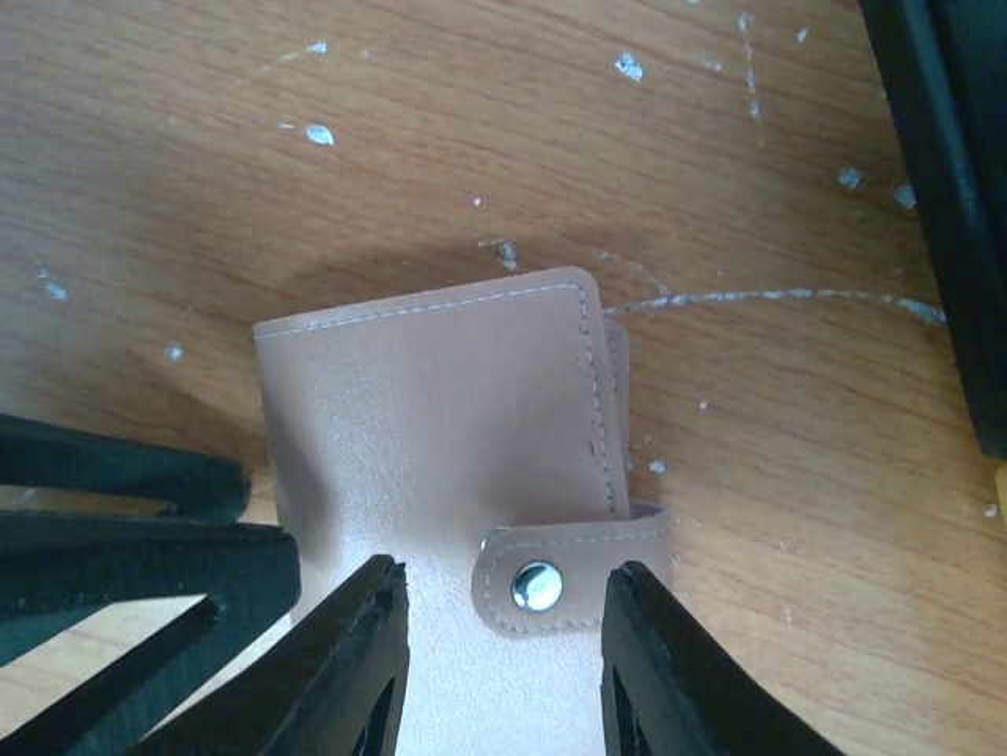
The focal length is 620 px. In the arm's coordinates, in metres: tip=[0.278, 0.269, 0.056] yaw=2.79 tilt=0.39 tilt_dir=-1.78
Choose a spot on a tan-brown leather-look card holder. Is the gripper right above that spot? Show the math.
Tan-brown leather-look card holder: at (446, 424)
Where the gripper would land: (519, 543)
Offset right in the picture ≈ -0.015 m
Offset up in the picture ≈ 0.020 m
Picture right, in the arm's axes = (cos(yaw), sin(yaw)) = (cos(2.79), sin(2.79)) = (-0.939, 0.344)
Picture up, in the arm's axes = (-sin(yaw), cos(yaw)) = (-0.344, -0.939)
Move = offset right × picture right + offset up × picture up = -0.015 × (-0.939, 0.344) + 0.020 × (-0.344, -0.939) = (0.007, -0.024) m
New position = tip + move = (0.278, 0.269) + (0.007, -0.024) = (0.285, 0.245) m
Distance to move = √(0.007² + (-0.024)²) = 0.025 m
Lined up (within 0.02 m)? 0.025 ≥ 0.02, so no
